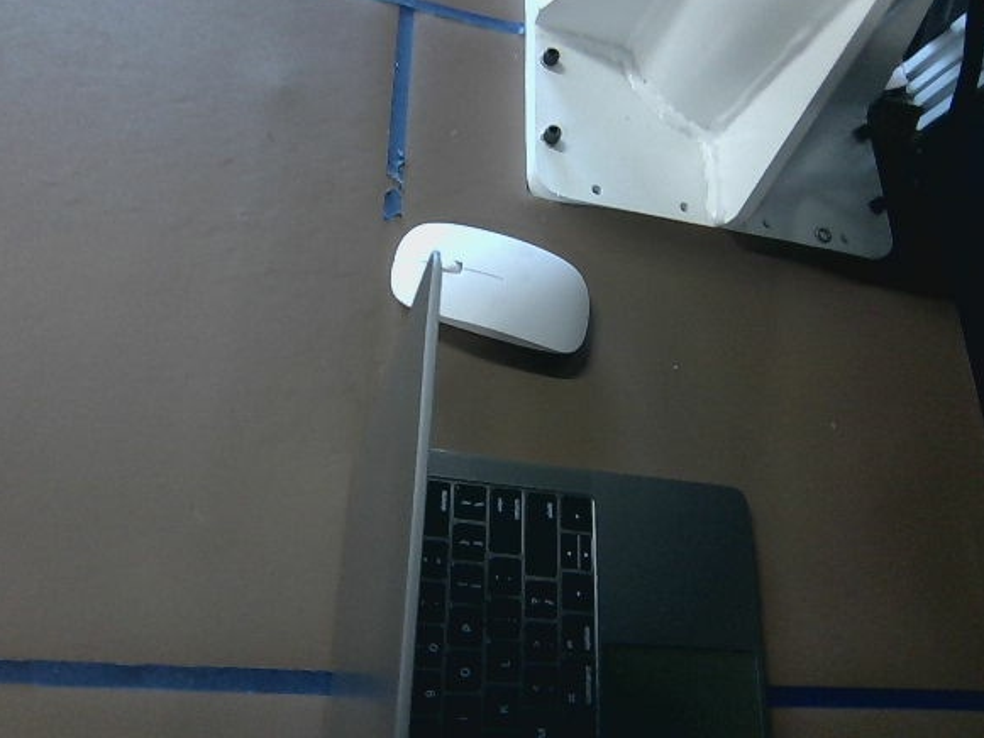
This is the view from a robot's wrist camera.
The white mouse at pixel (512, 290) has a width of 5 cm.
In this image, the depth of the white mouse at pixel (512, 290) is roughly 39 cm.
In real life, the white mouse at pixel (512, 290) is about 10 cm long.
